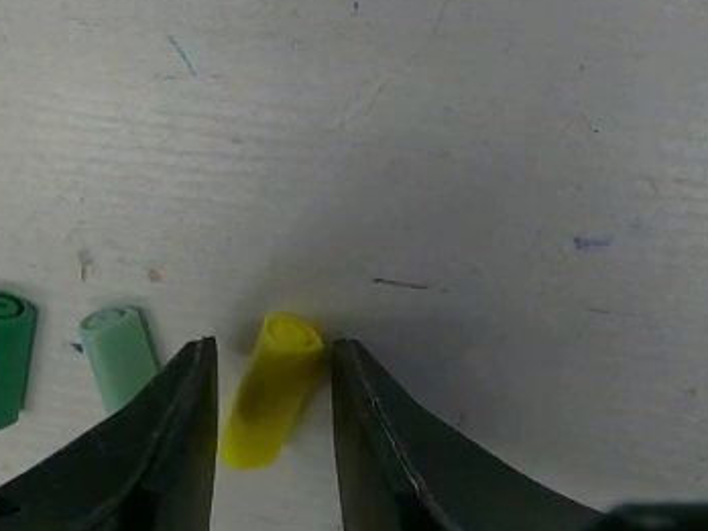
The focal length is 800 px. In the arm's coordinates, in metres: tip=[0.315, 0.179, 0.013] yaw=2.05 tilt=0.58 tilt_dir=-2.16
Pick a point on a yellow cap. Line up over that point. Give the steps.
Yellow cap: at (285, 371)
Going straight down, the gripper lands at: (273, 322)
Error right in the picture ≈ 0.004 m
Error up in the picture ≈ -0.008 m
Picture right, in the arm's axes = (cos(yaw), sin(yaw)) = (cos(2.05), sin(2.05)) = (-0.461, 0.887)
Picture up, in the arm's axes = (-sin(yaw), cos(yaw)) = (-0.887, -0.461)
Move = error right × picture right + error up × picture up = 0.004 × (-0.461, 0.887) + (-0.008) × (-0.887, -0.461) = (0.005, 0.007) m
Target = tip + move = (0.315, 0.179) + (0.005, 0.007) = (0.320, 0.186) m
Distance to move = √(0.005² + 0.007²) = 0.009 m
Lined up to begin with (within 0.02 m)? 0.009 < 0.02, so yes
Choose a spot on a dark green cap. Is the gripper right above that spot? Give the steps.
Dark green cap: at (5, 316)
Going straight down, the gripper lands at: (273, 322)
Error right in the picture ≈ -0.057 m
Error up in the picture ≈ -0.006 m
Picture right, in the arm's axes = (cos(yaw), sin(yaw)) = (cos(2.05), sin(2.05)) = (-0.461, 0.887)
Picture up, in the arm's axes = (-sin(yaw), cos(yaw)) = (-0.887, -0.461)
Move = error right × picture right + error up × picture up = -0.057 × (-0.461, 0.887) + (-0.006) × (-0.887, -0.461) = (0.032, -0.048) m
Target = tip + move = (0.315, 0.179) + (0.032, -0.048) = (0.347, 0.131) m
Distance to move = √(0.032² + (-0.048)²) = 0.058 m
Lined up (within 0.02 m)? 0.058 ≥ 0.02, so no
